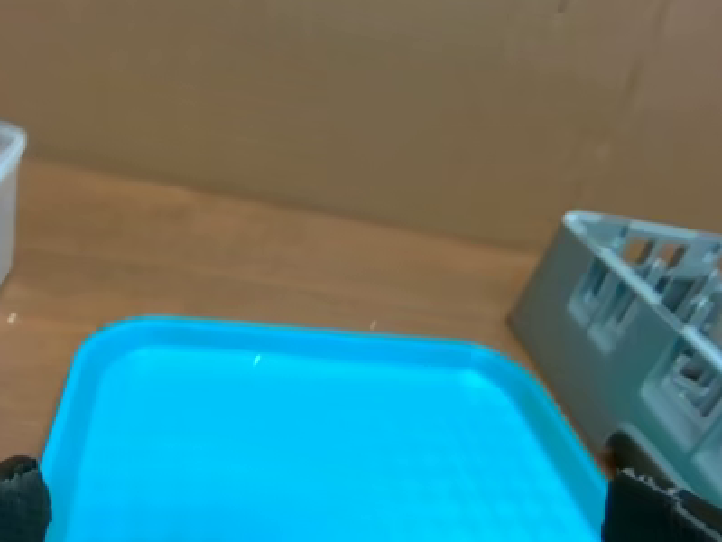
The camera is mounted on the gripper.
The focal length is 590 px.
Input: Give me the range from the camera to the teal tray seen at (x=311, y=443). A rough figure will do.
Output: 33 cm.
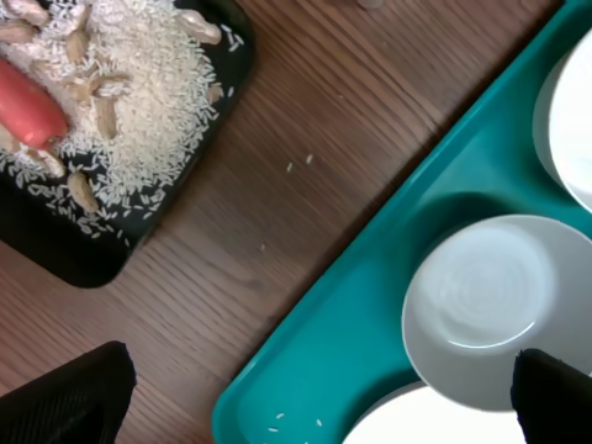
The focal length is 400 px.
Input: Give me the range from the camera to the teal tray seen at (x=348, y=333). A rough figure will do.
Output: 28 cm.
